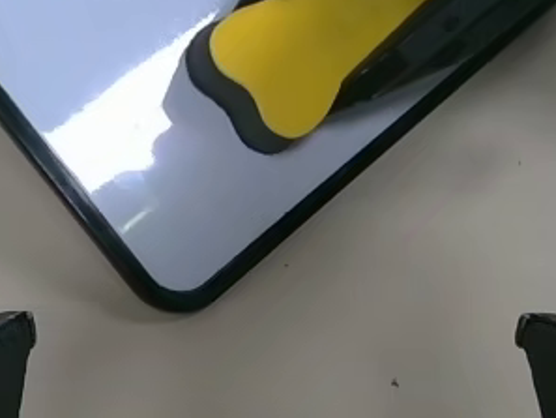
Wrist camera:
> Locate the eraser with one point.
(324, 27)
